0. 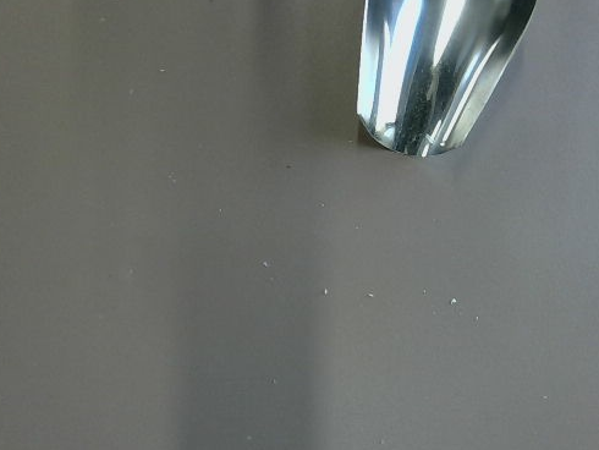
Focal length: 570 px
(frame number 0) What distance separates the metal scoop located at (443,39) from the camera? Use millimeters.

332 mm.

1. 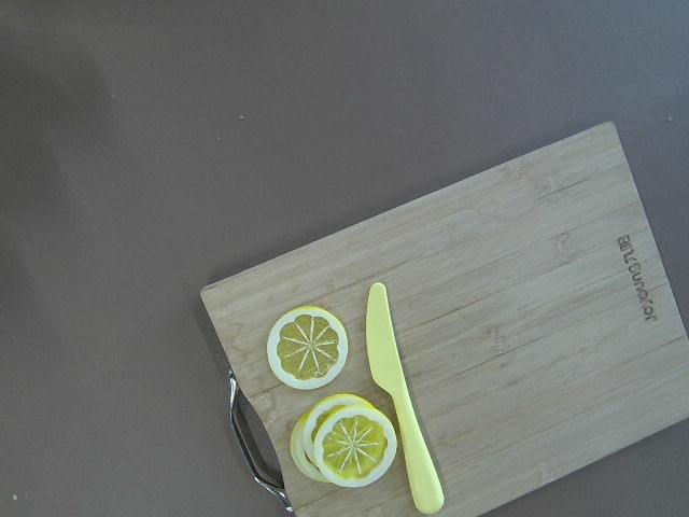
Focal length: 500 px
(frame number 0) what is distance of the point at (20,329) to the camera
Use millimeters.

The depth is 392 mm.

